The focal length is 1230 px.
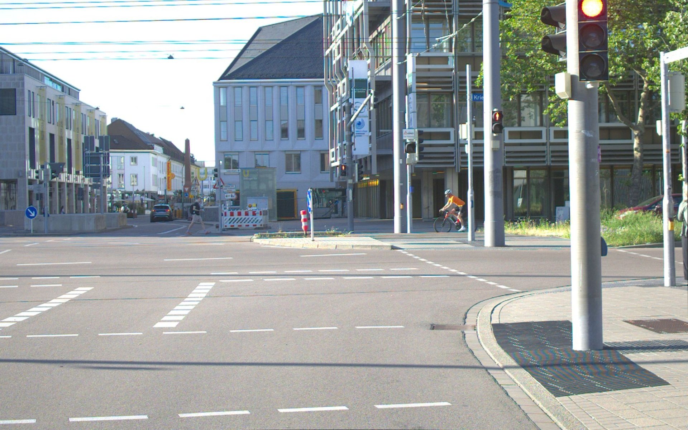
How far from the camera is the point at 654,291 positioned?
710 inches

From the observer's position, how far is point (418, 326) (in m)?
13.9

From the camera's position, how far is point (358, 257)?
26.3 m

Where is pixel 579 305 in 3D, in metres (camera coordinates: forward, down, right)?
(15.75, 1.21, 3.05)

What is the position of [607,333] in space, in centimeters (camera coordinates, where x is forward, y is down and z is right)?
(1296, 128, 280)

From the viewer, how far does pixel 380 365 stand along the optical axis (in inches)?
424

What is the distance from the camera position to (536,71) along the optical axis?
58.3 metres

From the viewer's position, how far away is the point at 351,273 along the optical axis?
22.1 metres

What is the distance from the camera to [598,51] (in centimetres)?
5746

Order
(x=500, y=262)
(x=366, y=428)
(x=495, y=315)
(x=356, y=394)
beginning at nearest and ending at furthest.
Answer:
(x=366, y=428) → (x=356, y=394) → (x=495, y=315) → (x=500, y=262)

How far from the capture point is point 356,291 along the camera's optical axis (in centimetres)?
1858

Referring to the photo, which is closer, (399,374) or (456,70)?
(399,374)

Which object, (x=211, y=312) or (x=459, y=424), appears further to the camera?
(x=211, y=312)

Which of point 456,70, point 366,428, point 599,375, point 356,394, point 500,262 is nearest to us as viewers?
point 366,428

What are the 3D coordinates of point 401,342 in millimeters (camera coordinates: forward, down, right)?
(12358, 1318, 606)

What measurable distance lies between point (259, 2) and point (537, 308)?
2054cm

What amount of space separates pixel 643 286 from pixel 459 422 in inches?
451

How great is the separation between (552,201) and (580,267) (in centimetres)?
5268

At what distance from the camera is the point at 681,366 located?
401 inches

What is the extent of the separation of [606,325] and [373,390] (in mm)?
5051

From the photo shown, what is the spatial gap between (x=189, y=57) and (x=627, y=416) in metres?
30.4

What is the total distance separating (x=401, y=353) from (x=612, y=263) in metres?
13.9

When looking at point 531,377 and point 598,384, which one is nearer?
point 598,384
